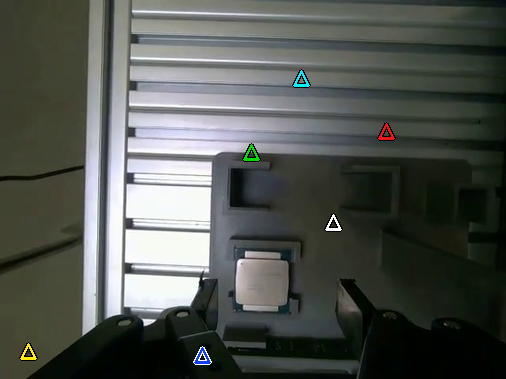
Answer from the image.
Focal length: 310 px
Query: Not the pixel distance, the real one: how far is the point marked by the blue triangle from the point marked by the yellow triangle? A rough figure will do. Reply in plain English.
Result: Estimated: 58 inches.
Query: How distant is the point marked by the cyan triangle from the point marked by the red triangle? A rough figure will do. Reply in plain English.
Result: It comes to 3 inches.
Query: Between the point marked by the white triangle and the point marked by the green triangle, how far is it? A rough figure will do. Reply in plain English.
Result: About 4 inches, straight-line.
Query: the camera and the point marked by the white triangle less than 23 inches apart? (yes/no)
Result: Yes.
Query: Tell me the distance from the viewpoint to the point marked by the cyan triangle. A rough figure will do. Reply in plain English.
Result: Depth: 10 inches.
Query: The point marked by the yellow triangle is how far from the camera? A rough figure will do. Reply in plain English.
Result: 46 inches, roughly.
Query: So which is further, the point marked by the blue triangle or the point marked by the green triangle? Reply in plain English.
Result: The point marked by the green triangle, I'd say.
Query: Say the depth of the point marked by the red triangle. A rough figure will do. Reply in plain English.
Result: Around 10 inches.
